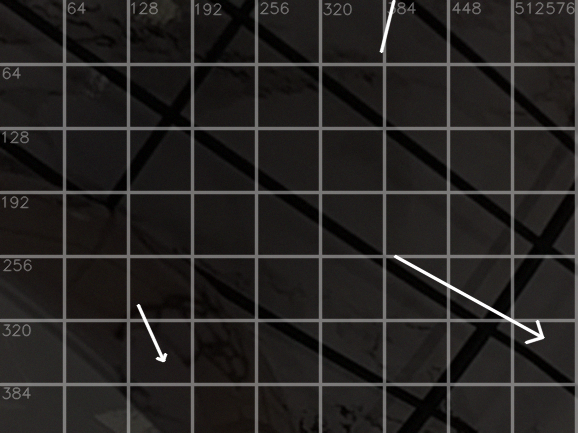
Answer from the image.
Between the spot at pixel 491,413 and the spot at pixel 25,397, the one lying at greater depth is the spot at pixel 491,413.
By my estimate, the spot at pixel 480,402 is 208 millimetres from the camera.
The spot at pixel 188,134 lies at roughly 171 millimetres from the camera.
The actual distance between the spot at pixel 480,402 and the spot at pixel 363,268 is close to 63 millimetres.
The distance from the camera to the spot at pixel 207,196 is 176 millimetres.
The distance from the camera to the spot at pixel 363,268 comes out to 189 millimetres.
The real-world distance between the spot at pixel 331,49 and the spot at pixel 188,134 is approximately 43 millimetres.
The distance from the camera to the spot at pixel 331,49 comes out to 174 millimetres.
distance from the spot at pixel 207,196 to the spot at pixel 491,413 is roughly 115 millimetres
